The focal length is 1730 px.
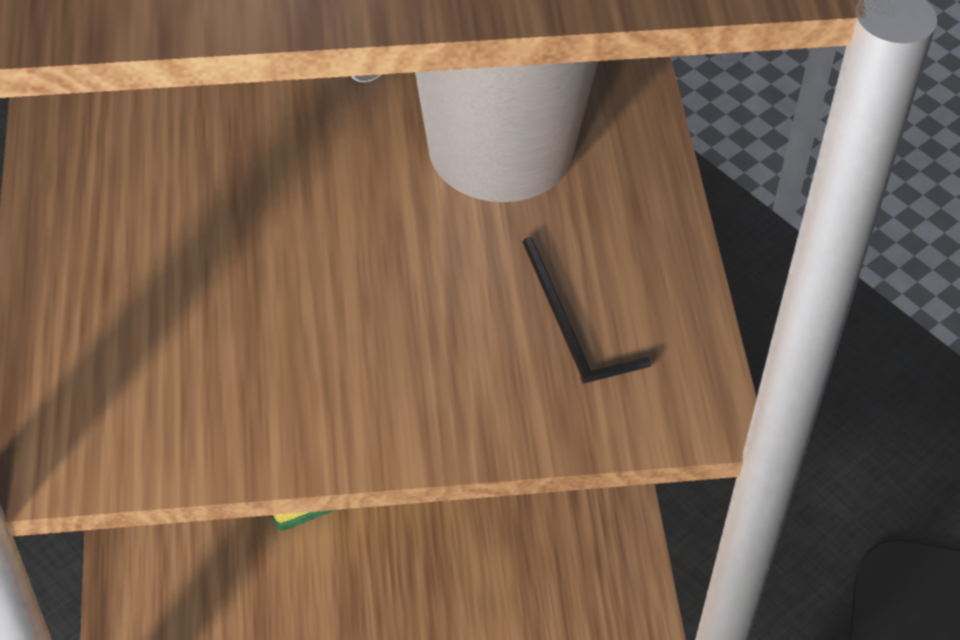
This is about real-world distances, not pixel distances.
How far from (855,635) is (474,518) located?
10.85 inches

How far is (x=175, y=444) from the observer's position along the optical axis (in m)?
0.535

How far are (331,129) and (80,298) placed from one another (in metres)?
0.111

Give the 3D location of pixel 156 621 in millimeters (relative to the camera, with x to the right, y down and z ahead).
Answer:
(-131, 122, 701)

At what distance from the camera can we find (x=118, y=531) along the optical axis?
2.382ft

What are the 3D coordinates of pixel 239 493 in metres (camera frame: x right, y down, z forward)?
(-0.073, 0.053, 0.524)

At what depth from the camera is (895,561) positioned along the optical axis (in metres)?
0.933

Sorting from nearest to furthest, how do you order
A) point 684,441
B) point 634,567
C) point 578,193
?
point 684,441
point 578,193
point 634,567

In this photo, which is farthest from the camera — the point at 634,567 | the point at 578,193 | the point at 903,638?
the point at 903,638

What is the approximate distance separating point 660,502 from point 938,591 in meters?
0.156

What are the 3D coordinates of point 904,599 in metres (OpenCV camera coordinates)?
(0.226, 0.149, 0.919)

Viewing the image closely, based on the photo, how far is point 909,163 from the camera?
7.572ft

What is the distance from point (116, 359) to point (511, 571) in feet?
0.750

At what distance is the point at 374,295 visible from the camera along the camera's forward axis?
572mm

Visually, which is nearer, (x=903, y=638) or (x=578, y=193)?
(x=578, y=193)

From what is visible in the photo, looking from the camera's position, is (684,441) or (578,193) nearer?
(684,441)

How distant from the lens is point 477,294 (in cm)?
57.4

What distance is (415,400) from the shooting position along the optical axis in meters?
0.547

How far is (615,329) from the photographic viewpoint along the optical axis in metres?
0.566

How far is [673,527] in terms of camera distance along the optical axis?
955 millimetres

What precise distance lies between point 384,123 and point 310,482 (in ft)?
0.504

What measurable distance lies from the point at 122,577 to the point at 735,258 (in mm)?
497
